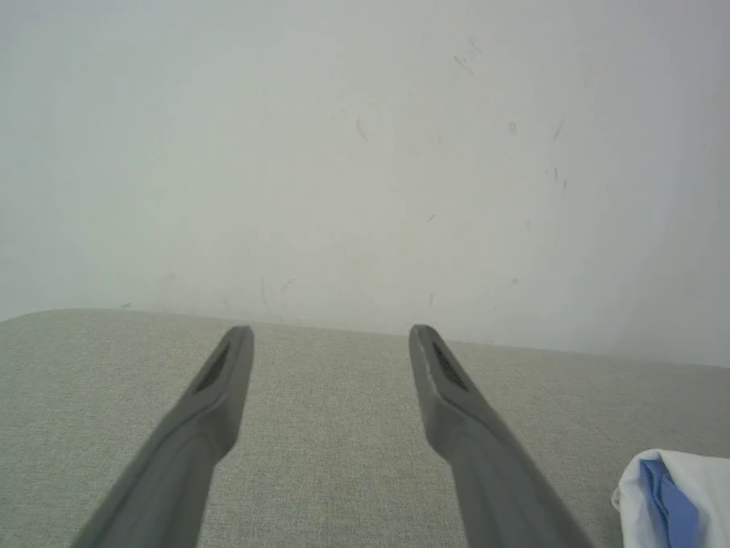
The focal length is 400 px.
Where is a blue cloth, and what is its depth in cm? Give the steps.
Pixel: (675, 514)
Edges: (658, 525), (697, 510)
Apparent span = √((697 − 658)² + (525 − 510)²) = 42 px
True span ≈ 2.0 cm
Distance = focal length × true span ÷ apparent span = 400 × 2.0 ÷ 42 = 19.0 cm
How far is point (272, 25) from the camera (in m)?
0.461
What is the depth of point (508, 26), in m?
0.467
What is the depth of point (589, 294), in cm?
61.9
